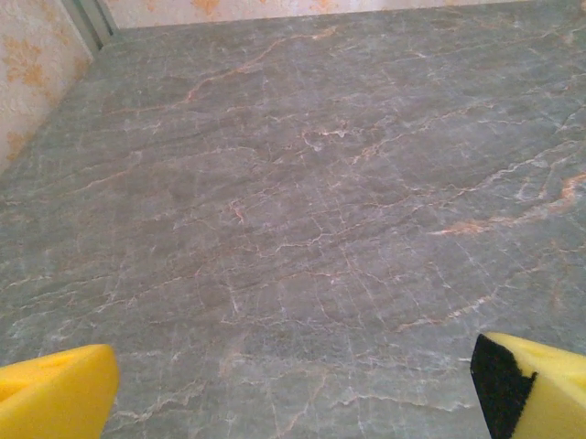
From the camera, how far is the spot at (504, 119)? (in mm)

Somewhere near 285 mm.

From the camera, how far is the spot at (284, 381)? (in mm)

Somewhere near 187 mm.

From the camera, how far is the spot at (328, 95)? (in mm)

Somewhere near 330 mm.

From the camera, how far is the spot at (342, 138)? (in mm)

Somewhere near 293 mm.

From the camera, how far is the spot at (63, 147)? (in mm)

Somewhere near 330 mm.

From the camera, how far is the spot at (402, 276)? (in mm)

Somewhere near 215 mm.

